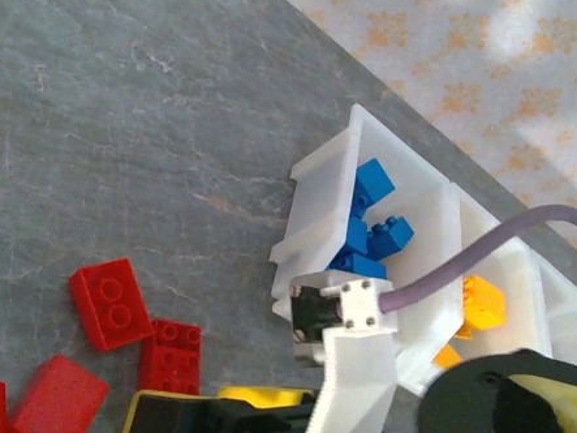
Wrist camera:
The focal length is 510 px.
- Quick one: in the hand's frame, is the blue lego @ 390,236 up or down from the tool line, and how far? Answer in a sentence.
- You'd move 129 mm down.
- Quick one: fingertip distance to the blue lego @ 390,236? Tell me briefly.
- Distance from the fingertips to the blue lego @ 390,236: 354 mm.
